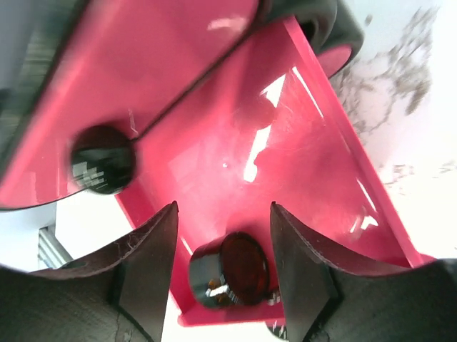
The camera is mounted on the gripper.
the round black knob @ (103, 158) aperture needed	25 millimetres
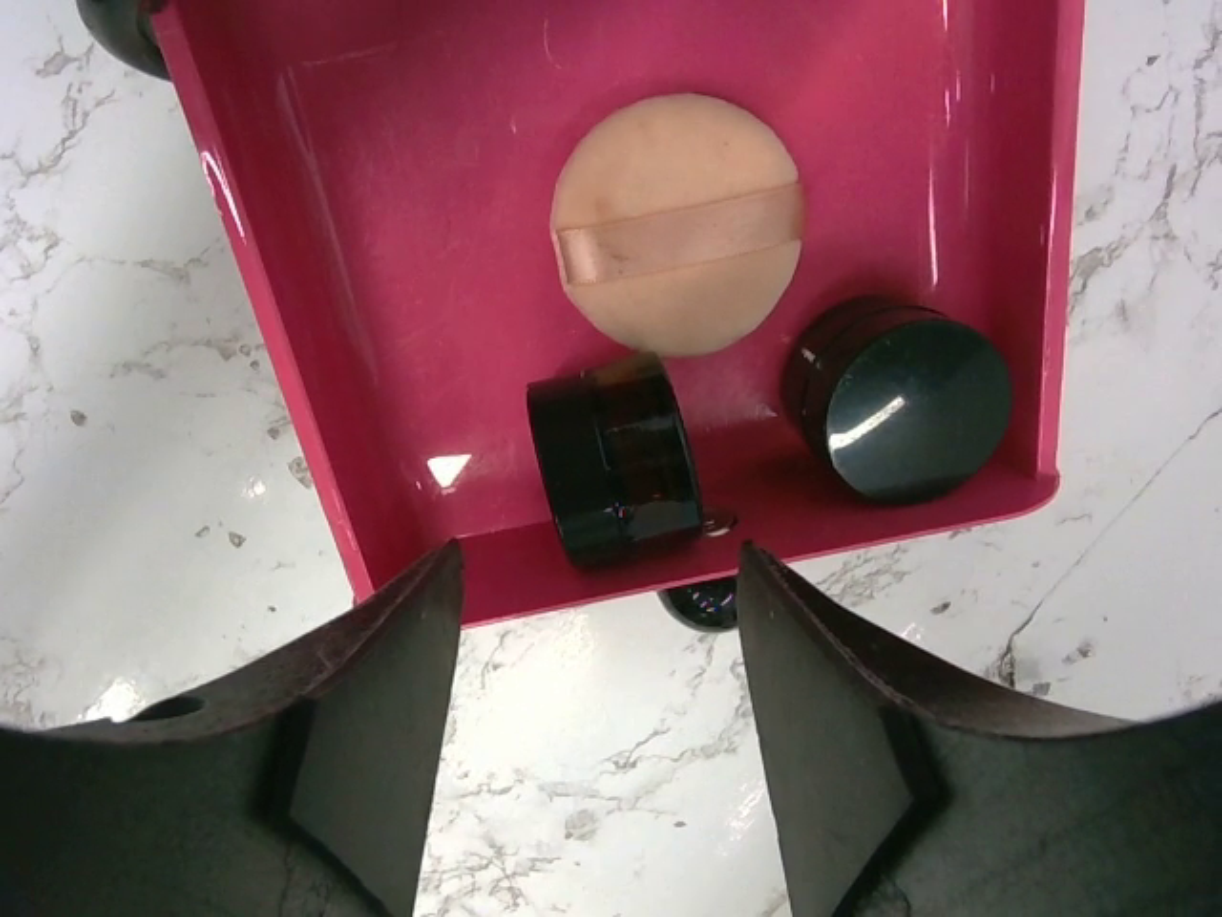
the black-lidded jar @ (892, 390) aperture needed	52 millimetres
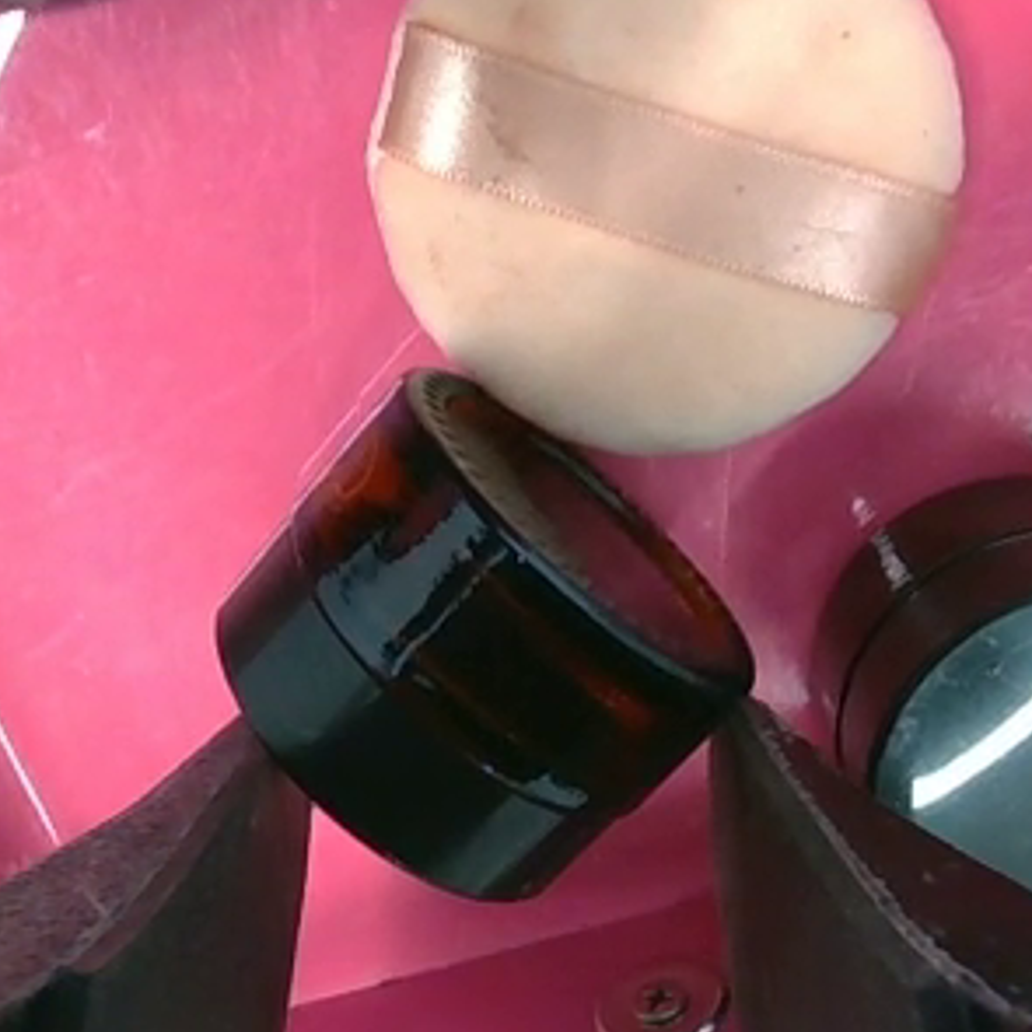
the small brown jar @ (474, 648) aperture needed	43 millimetres
